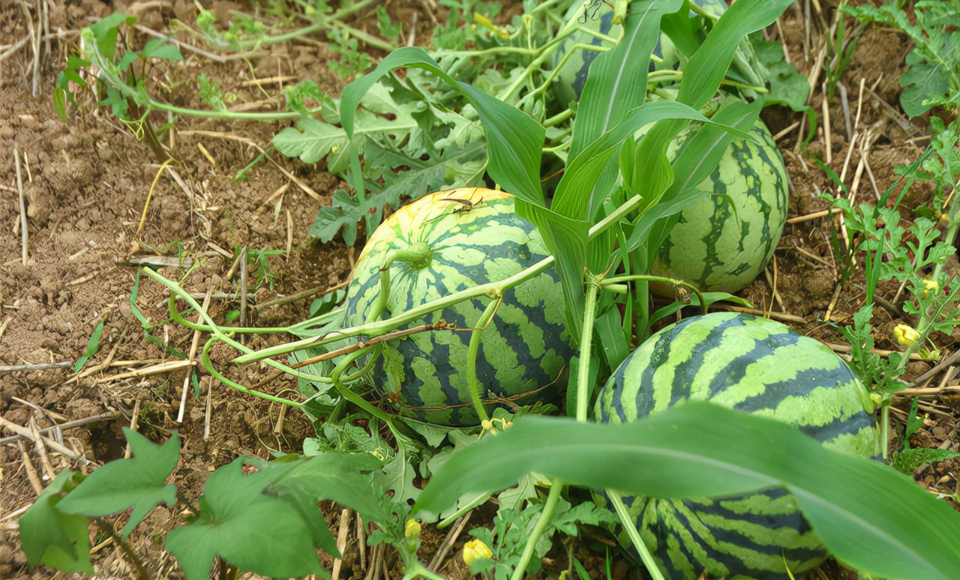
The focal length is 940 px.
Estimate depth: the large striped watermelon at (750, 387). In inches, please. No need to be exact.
Roughly 29 inches from the viewpoint.
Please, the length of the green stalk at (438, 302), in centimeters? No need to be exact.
That's around 37 centimeters.
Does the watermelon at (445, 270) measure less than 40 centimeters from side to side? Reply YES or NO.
YES.
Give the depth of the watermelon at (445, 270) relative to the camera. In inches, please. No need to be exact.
It's 34 inches away.
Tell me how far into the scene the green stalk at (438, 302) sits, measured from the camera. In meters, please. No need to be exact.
Roughly 0.80 meters.
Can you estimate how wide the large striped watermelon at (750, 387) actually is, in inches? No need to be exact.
That'd be about 9 inches.
